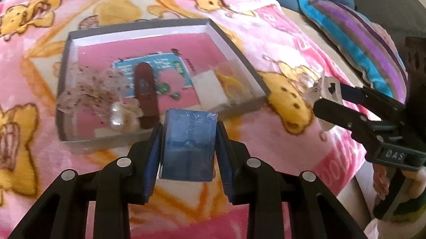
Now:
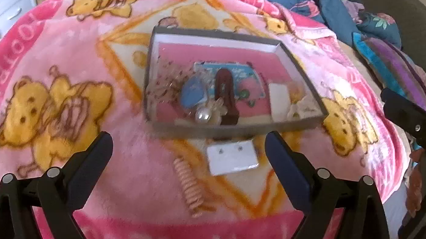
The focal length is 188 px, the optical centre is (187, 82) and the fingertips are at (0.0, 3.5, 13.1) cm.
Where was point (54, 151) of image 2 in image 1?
[0, 183]
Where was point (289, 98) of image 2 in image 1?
[220, 83]
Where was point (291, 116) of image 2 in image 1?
[225, 102]
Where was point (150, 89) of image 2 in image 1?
[61, 103]
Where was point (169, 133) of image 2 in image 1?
[89, 147]
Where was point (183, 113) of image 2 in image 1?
[100, 122]
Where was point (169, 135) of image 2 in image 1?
[90, 149]
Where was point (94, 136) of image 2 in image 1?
[26, 161]
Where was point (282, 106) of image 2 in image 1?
[213, 93]
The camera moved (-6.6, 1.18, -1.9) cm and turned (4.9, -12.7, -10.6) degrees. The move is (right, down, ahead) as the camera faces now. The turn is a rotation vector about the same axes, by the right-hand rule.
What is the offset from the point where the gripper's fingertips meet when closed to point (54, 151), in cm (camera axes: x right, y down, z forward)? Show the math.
Match in image 1: (0, 183)
Lens distortion: too large to triangulate
Estimated depth ≈ 18.5 cm
Right of the camera ≈ -17.2 cm
Down from the camera ≈ 8.9 cm
From the fingertips = (right, down, depth) − fingertips = (-17.2, 8.9, 18.5) − (0.0, 3.5, 13.1) = (-17.2, 5.4, 5.4) cm
Is that point where the fingertips would close? no
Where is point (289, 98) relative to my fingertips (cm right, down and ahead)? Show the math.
Match in image 1: (220, 83)
Lens distortion: too large to triangulate
Estimated depth ≈ 28.9 cm
Right of the camera ≈ 17.5 cm
Down from the camera ≈ 2.8 cm
From the fingertips = (right, down, depth) − fingertips = (17.5, 2.8, 28.9) − (0.0, 3.5, 13.1) = (17.5, -0.7, 15.8) cm
Is that point where the fingertips would close? no
